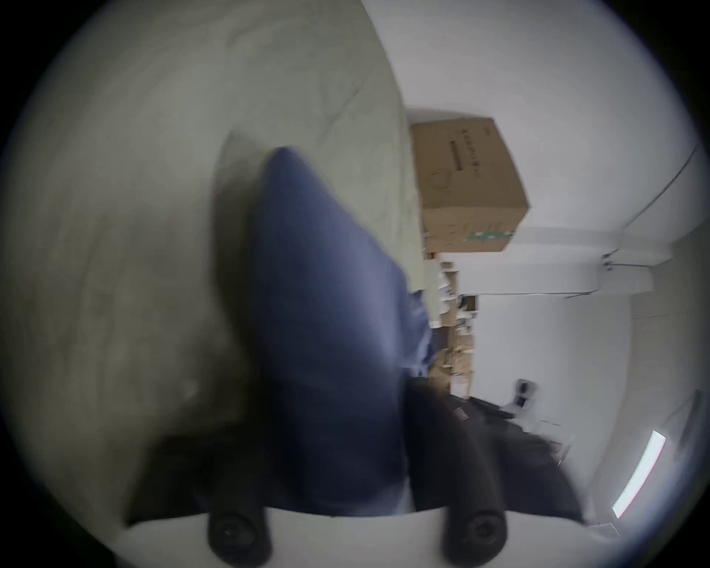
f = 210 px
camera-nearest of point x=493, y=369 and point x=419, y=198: Point x=419, y=198.
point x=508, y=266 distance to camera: 2.57m.
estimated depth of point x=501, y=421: 0.16m.
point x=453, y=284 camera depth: 1.77m.
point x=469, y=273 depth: 2.80m.
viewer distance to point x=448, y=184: 0.79m.
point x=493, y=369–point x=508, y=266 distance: 1.51m.
